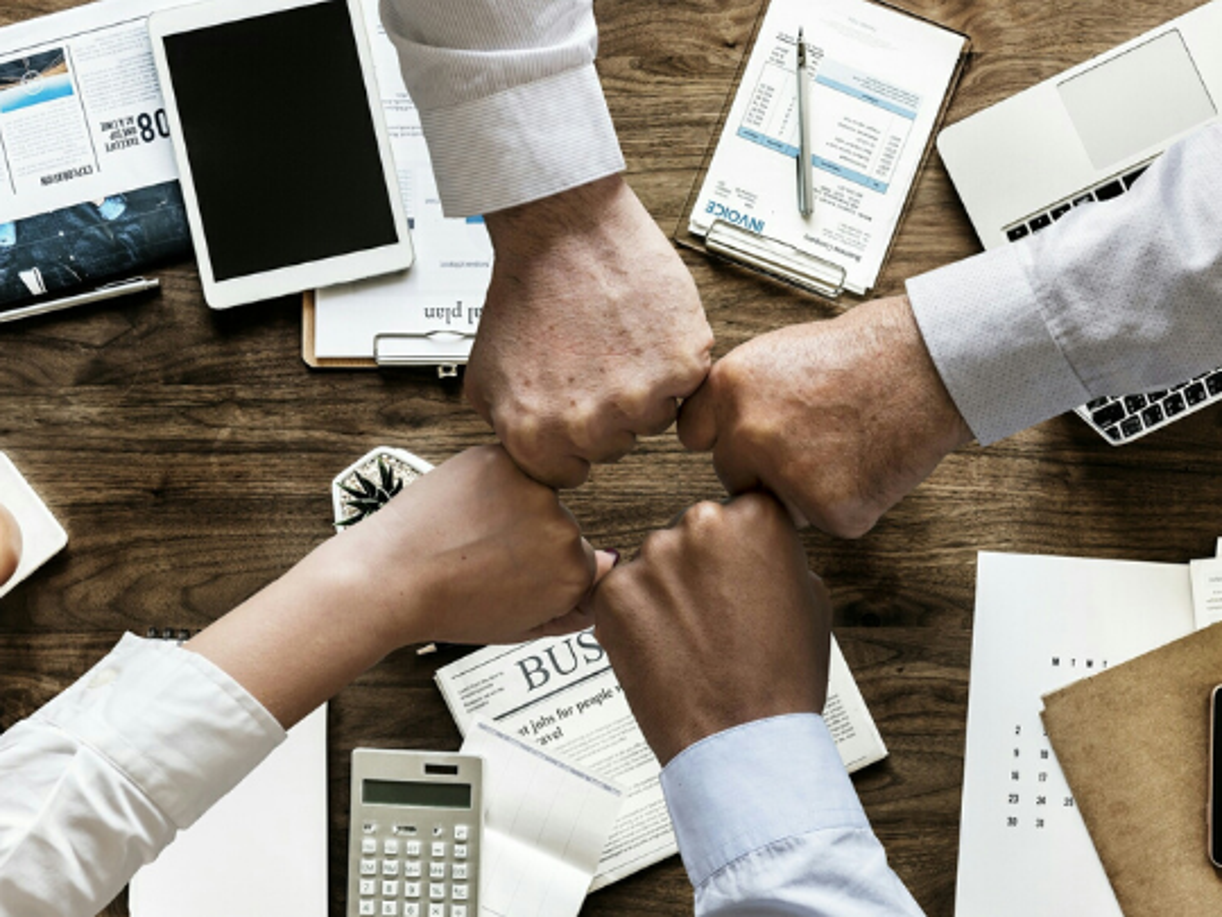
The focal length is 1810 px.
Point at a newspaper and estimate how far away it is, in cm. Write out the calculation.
Location: (609, 732)
Endpoints: (442, 691), (885, 755)
Apparent size = √((885 - 442)² + (755 - 691)²) = 448 px
True size ≈ 30.8 cm
Distance = focal length × true size / apparent size = 1810 × 30.8 / 448 = 124.4 cm
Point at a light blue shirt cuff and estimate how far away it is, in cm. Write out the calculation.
Location: (756, 791)
Endpoints: (670, 818), (842, 764)
Apparent size = √((842 - 670)² + (818 - 764)²) = 180 px
True size ≈ 10.4 cm
Distance = focal length × true size / apparent size = 1810 × 10.4 / 180 = 104.6 cm
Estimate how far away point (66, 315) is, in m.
1.266
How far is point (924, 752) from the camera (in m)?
1.239
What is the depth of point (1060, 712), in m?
1.221
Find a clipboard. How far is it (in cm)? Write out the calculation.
Location: (379, 347)
Endpoints: (302, 336), (465, 363)
Apparent size = √((465 - 302)² + (363 - 336)²) = 165 px
True size ≈ 11.4 cm
Distance = focal length × true size / apparent size = 1810 × 11.4 / 165 = 125.1 cm
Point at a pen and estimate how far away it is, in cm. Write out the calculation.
Location: (804, 139)
Endpoints: (799, 28), (806, 216)
Apparent size = √((806 - 799)² + (216 - 28)²) = 188 px
True size ≈ 12.9 cm
Distance = focal length × true size / apparent size = 1810 × 12.9 / 188 = 124.2 cm
